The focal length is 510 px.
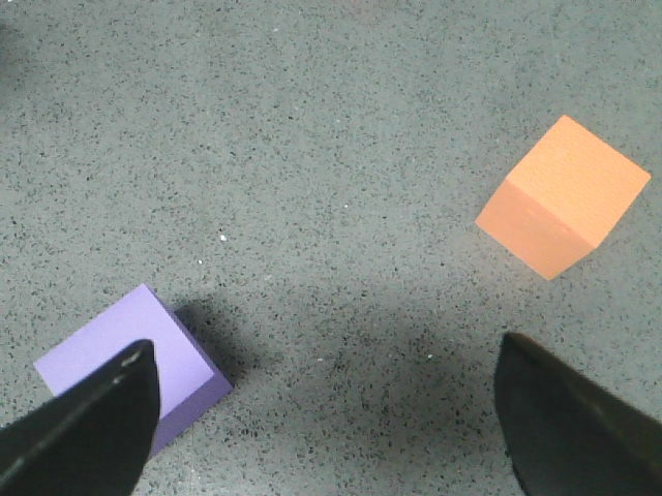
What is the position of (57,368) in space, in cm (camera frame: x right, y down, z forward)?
(-12.5, 6.1, 23.8)

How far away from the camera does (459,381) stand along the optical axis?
30.2cm

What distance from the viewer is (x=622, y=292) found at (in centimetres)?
32.6

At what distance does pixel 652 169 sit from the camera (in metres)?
0.361

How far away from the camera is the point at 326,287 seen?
0.320 metres

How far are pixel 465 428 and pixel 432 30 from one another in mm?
293

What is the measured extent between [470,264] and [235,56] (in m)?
0.230

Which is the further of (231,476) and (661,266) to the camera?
(661,266)

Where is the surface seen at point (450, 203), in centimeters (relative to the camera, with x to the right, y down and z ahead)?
(8.3, -2.2, 34.5)

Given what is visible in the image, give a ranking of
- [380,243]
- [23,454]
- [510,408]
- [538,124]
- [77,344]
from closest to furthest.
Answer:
[23,454]
[510,408]
[77,344]
[380,243]
[538,124]

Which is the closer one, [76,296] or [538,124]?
[76,296]

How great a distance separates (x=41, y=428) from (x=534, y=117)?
37.3 cm

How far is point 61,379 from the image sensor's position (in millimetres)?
237

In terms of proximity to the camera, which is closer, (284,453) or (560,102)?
(284,453)

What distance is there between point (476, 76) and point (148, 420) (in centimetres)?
35.4

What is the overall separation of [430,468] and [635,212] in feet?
0.718

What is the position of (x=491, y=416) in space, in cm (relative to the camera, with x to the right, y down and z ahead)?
(9.4, 10.4, 29.5)

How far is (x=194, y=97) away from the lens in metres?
0.370

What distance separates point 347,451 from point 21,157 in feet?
0.933

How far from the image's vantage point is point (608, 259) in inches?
13.15

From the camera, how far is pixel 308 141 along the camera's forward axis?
0.360 meters

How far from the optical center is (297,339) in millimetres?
307

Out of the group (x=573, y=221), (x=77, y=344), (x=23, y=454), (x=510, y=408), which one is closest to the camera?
(x=23, y=454)
